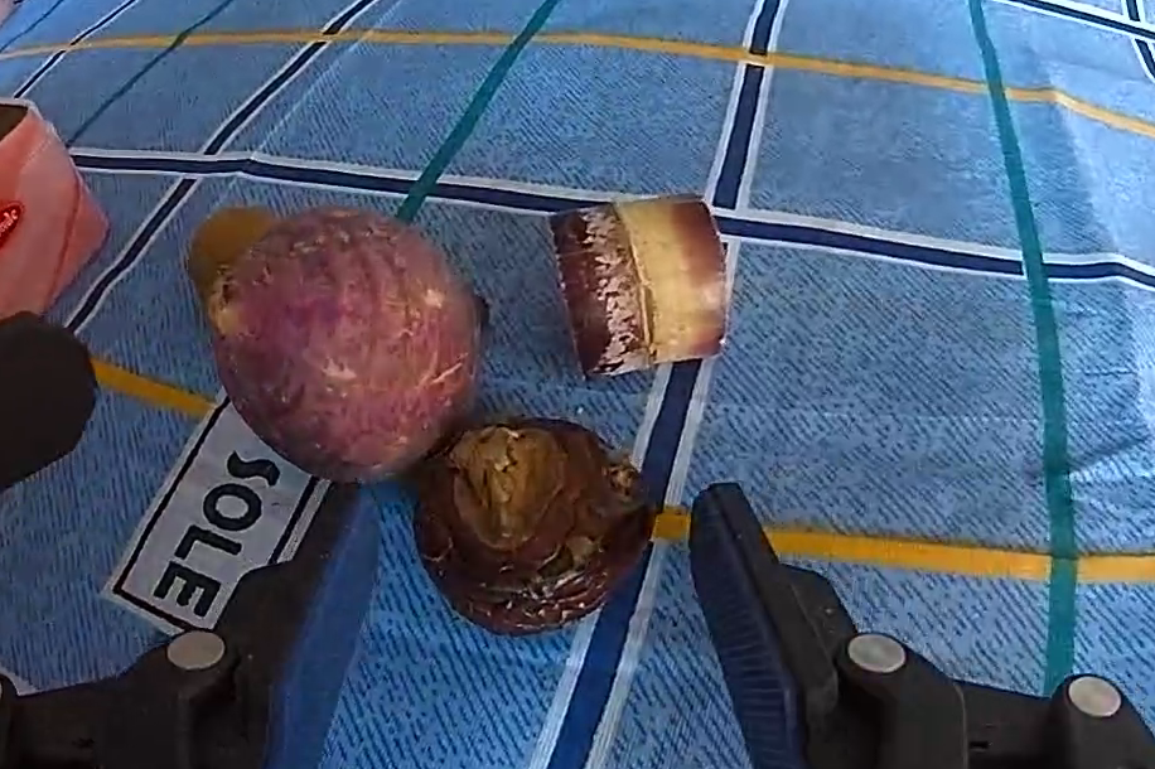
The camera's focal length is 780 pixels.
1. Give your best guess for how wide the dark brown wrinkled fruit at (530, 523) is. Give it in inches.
1.4 in
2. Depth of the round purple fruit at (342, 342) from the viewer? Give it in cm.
11.6 cm
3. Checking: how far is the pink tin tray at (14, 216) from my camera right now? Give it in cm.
17.4 cm
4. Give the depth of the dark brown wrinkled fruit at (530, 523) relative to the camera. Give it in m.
0.113 m
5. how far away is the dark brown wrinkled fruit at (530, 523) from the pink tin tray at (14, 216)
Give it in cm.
16.0 cm
